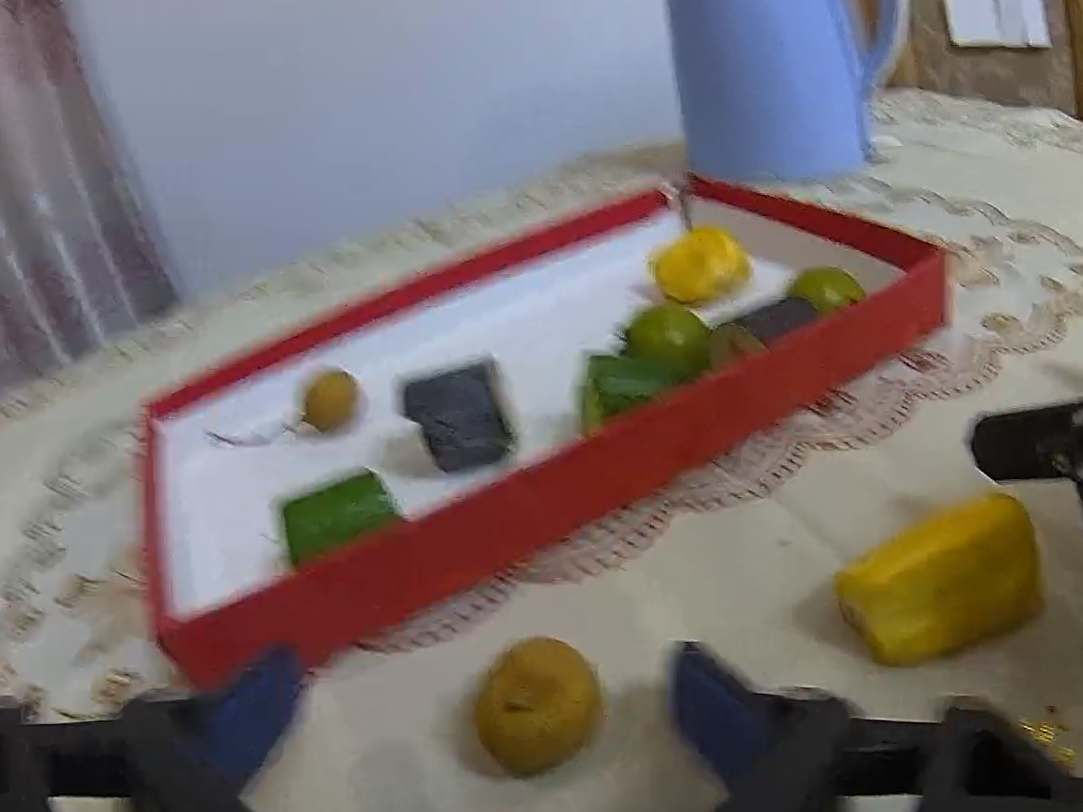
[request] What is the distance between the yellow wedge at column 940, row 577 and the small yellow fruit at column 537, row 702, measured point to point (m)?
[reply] 0.093 metres
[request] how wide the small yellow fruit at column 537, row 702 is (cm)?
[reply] 2.9 centimetres
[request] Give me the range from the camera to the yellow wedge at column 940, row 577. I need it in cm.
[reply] 14.2 centimetres
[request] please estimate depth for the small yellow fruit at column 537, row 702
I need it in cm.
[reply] 14.9 centimetres
